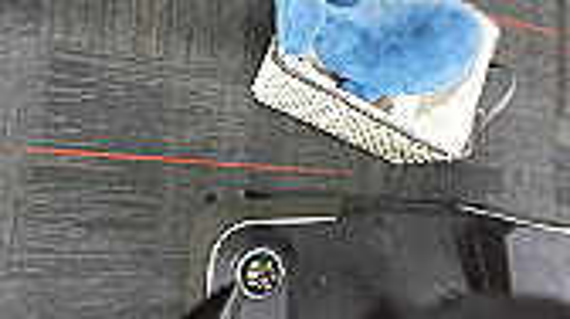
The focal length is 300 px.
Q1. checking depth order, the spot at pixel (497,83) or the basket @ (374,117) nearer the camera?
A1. The basket @ (374,117).

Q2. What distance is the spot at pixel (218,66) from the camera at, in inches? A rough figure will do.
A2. 24 inches.

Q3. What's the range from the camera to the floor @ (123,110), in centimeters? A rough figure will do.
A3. 56 centimeters.

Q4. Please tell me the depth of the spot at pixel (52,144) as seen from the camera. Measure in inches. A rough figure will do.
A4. 21 inches.

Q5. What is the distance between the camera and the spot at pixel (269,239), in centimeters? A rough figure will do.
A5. 35 centimeters.

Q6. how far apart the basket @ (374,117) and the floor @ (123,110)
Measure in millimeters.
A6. 453 millimeters.

